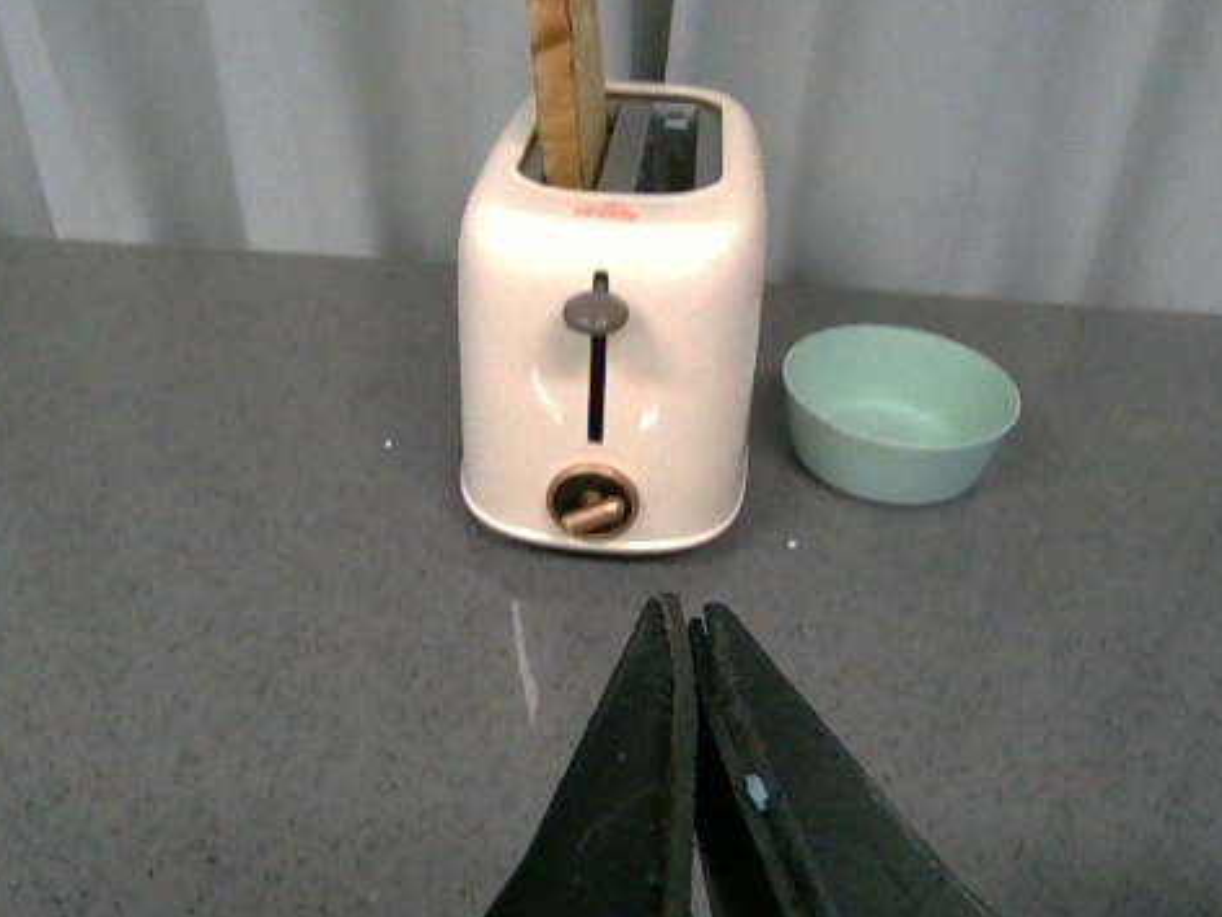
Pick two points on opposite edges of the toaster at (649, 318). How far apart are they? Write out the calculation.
True size ≈ 12.1 cm
Edge pixels: (459, 318), (757, 318)
Size in the image = 757 - 459 = 298 px
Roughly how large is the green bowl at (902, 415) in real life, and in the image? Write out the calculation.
True size ≈ 11.5 cm
Edge pixels: (790, 414), (1018, 414)
Size in the image = 1018 - 790 = 228 px
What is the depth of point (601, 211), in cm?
40.1
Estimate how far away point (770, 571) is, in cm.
47.5
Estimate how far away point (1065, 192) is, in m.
0.69
